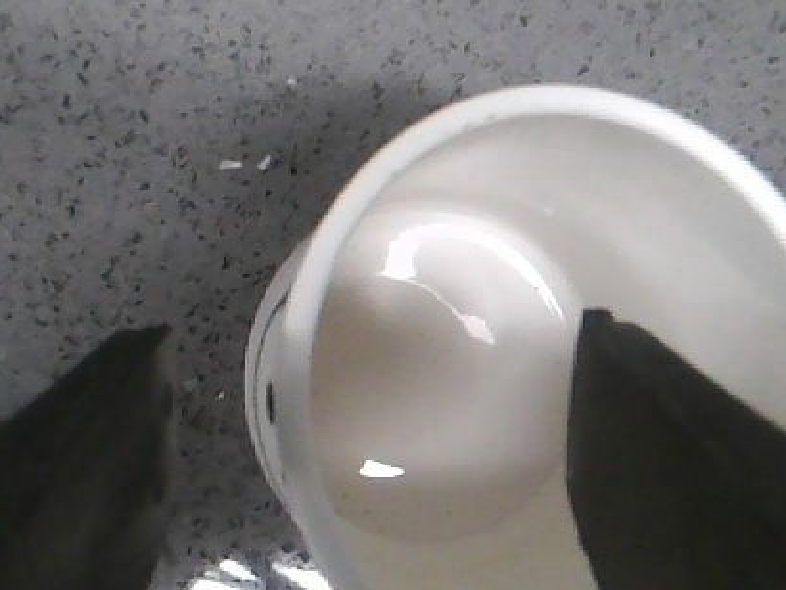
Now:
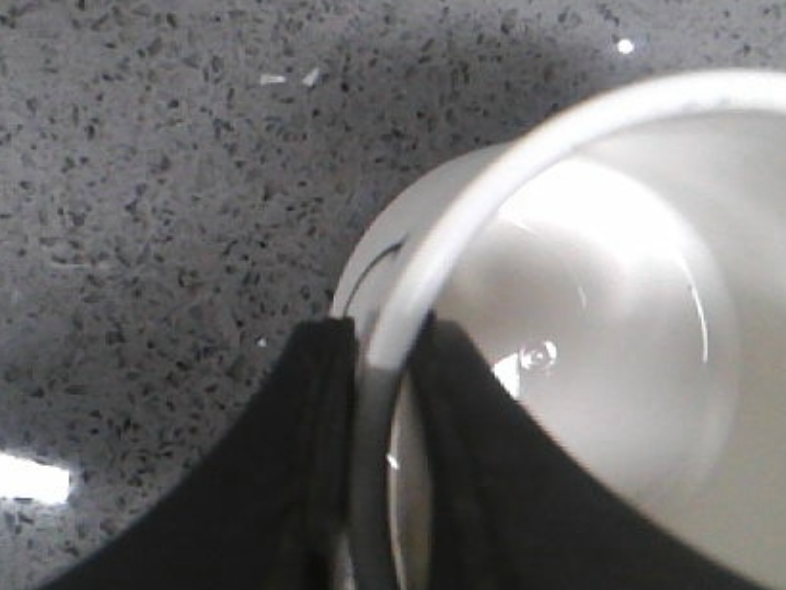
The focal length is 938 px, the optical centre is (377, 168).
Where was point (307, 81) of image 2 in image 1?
[261, 166]
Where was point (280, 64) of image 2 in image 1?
[238, 152]
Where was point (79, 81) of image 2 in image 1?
[63, 168]
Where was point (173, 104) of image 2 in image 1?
[144, 186]
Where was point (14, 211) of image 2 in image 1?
[3, 280]
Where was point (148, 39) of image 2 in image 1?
[123, 131]
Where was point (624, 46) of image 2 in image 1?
hidden
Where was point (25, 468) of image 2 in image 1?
hidden
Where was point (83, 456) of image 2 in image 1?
hidden
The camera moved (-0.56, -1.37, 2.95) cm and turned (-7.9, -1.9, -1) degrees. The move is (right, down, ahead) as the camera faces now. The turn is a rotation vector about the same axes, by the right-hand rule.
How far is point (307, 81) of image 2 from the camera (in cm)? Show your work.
Match in image 1: (261, 166)
Lens distortion: small
Corrected for the turn = (261, 166) rotated by (7.9, 1.9, 1) degrees = (293, 34)
Disparity in y = 34 - 81 = -47 px
Pixels from centre = 34 - 168 = -134 px
Depth = (focal length · move down - pixels from centre · move ahead) / disparity = (938 · (-1.37) - (-134) · 2.95) / (-47) = (-1285.06 - (-395.3)) / (-47) = -889.76 / (-47) = 18.9 cm
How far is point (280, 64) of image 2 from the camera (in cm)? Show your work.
Match in image 1: (238, 152)
Lens distortion: small
Corrected for the turn = (238, 152) rotated by (7.9, 1.9, 1) degrees = (270, 20)
Disparity in y = 20 - 64 = -44 px
Pixels from centre = 20 - 168 = -148 px
Depth = (focal length · move down - pixels from centre · move ahead) / disparity = (938 · (-1.37) - (-148) · 2.95) / (-44) = (-1285.06 - (-436.6)) / (-44) = -848.46 / (-44) = 19.3 cm
